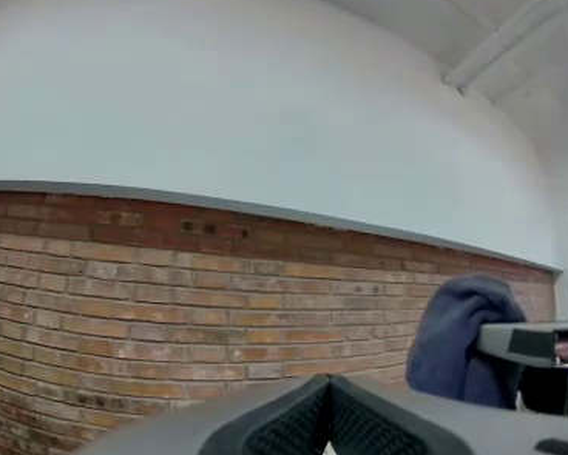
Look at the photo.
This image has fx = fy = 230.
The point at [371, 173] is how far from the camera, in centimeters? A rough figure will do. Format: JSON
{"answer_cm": 88}
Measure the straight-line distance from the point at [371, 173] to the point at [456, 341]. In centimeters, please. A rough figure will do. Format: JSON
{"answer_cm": 83}
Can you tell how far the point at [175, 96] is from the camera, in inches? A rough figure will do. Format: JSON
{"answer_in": 30}
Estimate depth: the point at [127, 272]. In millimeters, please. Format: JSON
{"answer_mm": 693}
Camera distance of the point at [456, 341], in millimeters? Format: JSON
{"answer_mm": 139}
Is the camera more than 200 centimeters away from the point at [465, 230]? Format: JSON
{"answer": false}
